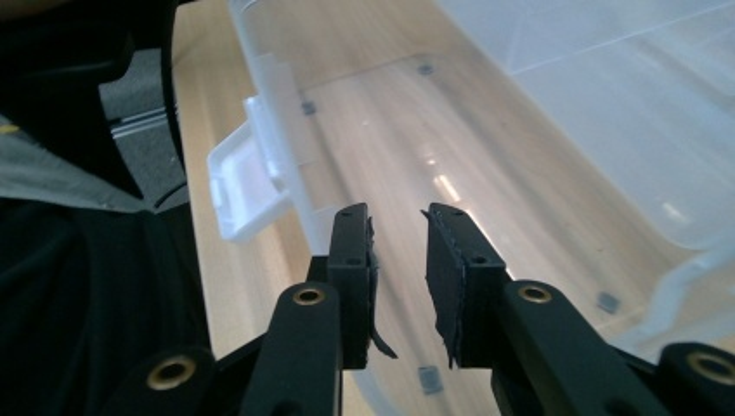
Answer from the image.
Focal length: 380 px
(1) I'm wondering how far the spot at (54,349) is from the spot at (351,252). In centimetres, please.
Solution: About 25.5 centimeters
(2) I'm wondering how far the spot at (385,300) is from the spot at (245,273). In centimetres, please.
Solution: About 9.9 centimeters
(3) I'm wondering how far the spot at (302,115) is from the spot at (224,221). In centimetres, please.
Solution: About 16.6 centimeters
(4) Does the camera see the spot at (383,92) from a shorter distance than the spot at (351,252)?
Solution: Nope
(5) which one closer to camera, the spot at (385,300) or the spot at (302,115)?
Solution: The spot at (385,300)
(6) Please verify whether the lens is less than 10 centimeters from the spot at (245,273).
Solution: Nope
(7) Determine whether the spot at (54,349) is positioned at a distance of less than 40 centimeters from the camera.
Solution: Yep
